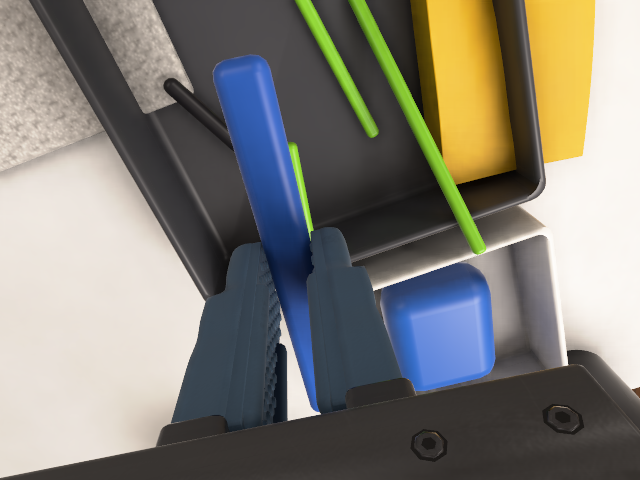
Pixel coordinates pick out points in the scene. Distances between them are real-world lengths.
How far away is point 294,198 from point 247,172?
16mm

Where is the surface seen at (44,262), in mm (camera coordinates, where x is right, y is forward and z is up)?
(-202, 319, -17)

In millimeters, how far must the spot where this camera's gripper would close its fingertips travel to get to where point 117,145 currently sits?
136

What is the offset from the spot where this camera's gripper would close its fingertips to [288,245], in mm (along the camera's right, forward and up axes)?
(-1, -13, 9)

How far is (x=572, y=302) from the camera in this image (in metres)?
0.371

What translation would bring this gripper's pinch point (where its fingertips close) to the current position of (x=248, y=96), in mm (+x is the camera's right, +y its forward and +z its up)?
(-10, -36, 49)

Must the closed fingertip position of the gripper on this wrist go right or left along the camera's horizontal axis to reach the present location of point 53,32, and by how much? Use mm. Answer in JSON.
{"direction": "left", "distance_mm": 115}

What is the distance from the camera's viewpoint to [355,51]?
0.873ft

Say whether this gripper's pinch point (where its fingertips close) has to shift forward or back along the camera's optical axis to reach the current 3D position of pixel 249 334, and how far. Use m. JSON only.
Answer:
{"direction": "back", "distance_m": 0.051}

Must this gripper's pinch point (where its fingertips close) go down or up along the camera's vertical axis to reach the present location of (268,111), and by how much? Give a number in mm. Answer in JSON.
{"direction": "up", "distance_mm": 46}

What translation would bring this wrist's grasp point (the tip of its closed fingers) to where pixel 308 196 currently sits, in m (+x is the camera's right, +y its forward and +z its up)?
(0.001, 0.153, 0.041)

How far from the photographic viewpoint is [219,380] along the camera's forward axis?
0.089m

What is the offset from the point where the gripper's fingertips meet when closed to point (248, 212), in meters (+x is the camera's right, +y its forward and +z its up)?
(-0.042, 0.155, 0.030)

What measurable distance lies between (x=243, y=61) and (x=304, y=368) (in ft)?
0.364

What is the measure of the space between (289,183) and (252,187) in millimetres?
11

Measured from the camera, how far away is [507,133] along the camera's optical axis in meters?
0.264

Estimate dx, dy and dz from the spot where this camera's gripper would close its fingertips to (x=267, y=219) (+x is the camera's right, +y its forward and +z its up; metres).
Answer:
(-0.007, -0.018, 0.017)

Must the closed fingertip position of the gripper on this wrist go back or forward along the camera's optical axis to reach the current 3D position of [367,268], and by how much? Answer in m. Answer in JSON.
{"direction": "forward", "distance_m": 0.143}

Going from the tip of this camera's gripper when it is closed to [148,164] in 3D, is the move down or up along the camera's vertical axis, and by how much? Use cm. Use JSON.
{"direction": "up", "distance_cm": 5.4}

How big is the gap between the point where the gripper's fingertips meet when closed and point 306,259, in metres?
0.012
